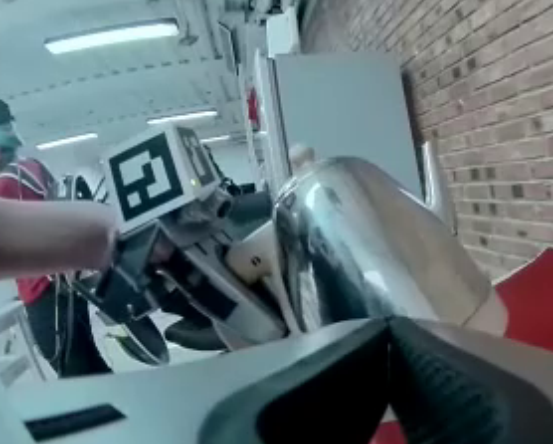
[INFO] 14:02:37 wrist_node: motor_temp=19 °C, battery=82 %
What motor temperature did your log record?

The log recorded a motor temperature of 19 °C.

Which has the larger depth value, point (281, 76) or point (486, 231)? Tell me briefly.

It would be point (281, 76).

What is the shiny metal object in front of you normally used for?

Boiling water

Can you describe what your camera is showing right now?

A shiny silver kettle is close to the camera, with a gripper device carrying a black-and-white marker cube beside it, a person in red at the left and a brick wall at the right.

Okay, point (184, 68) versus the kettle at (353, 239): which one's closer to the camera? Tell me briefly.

Closer: the kettle at (353, 239)

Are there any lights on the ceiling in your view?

Yes, there are.

